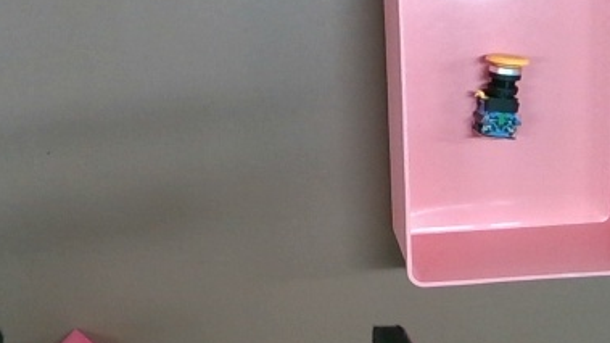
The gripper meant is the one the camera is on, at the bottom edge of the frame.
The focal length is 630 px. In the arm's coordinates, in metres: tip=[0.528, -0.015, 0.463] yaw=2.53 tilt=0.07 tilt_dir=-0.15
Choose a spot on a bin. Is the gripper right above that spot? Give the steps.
Bin: at (401, 92)
Where the gripper would land: (244, 101)
Error right in the image ≈ 0.135 m
Error up in the image ≈ 0.020 m
Image right, in the arm's axes = (cos(yaw), sin(yaw)) = (cos(2.53), sin(2.53)) = (-0.819, 0.574)
Image up, in the arm's axes = (-sin(yaw), cos(yaw)) = (-0.574, -0.819)
Move = error right × image right + error up × image up = 0.135 × (-0.819, 0.574) + 0.020 × (-0.574, -0.819) = (-0.122, 0.061) m
New position = tip + move = (0.528, -0.015) + (-0.122, 0.061) = (0.406, 0.046) m
Length of the move = √((-0.122)² + 0.061²) = 0.136 m
Lined up (within 0.02 m)? 0.136 ≥ 0.02, so no
